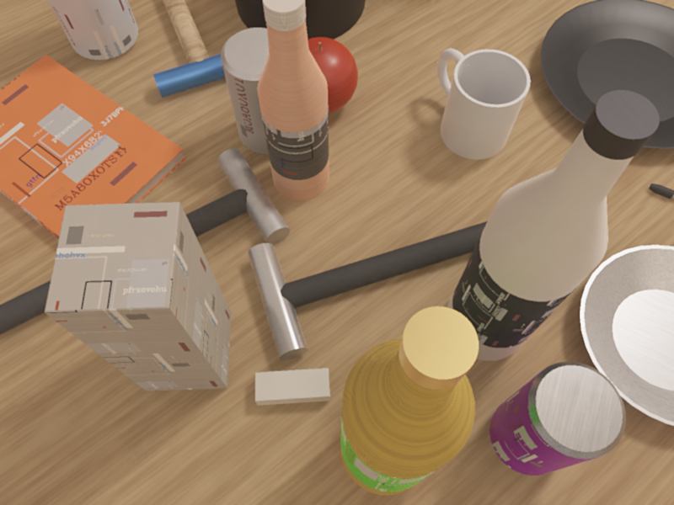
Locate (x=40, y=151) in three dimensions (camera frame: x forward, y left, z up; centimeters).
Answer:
(61.9, 31.4, 10.8)

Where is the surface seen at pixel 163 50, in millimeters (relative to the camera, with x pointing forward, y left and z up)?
(704, 210, 245)

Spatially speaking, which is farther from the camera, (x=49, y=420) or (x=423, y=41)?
(x=423, y=41)

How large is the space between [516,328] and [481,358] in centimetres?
8.7

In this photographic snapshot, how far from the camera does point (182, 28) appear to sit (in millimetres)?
686

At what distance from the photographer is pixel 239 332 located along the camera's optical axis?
54.7 cm

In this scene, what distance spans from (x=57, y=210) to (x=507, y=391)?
1.539ft

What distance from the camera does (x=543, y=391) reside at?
1.317 ft

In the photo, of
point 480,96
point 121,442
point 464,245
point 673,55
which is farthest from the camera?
point 673,55

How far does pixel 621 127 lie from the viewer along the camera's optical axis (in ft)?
0.913

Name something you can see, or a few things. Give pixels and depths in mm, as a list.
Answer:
- hammer (341,280): 544 mm
- bottle (294,104): 480 mm

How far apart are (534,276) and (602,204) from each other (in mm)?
61

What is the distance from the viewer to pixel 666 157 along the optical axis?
63.5cm

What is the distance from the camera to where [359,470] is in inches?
15.78

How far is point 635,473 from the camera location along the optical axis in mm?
493

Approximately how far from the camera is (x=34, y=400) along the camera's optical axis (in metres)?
0.519

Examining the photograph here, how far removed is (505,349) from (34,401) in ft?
1.372

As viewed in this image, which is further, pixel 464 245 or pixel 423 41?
pixel 423 41
